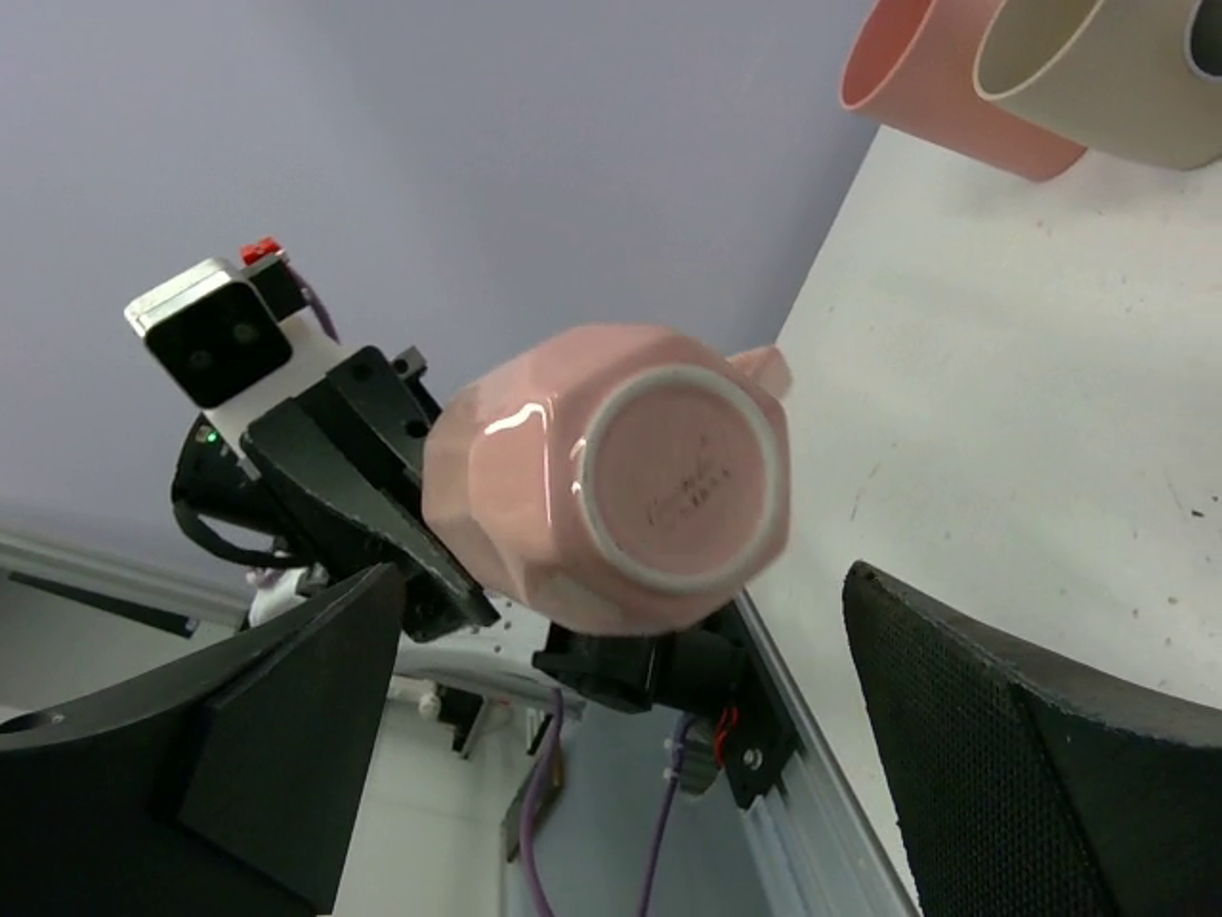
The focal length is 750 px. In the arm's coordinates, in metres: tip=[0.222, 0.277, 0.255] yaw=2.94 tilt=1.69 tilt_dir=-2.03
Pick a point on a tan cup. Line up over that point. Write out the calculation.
Tan cup: pixel (1100, 71)
Going straight down, the gripper lands at: (619, 560)
Gap right in the picture ≈ 0.138 m
Gap up in the picture ≈ 0.224 m
Picture right, in the arm's axes = (cos(yaw), sin(yaw)) = (cos(2.94), sin(2.94)) = (-0.980, 0.200)
Picture up, in the arm's axes = (-sin(yaw), cos(yaw)) = (-0.200, -0.980)
Move = gap right · picture right + gap up · picture up = 0.138 · (-0.980, 0.200) + 0.224 · (-0.200, -0.980) = (-0.180, -0.192) m
New position = tip + move = (0.222, 0.277) + (-0.180, -0.192) = (0.042, 0.085) m
Distance to move = √((-0.180)² + (-0.192)²) = 0.263 m
Lined up before the move (within 0.02 m)? 0.263 ≥ 0.02, so no
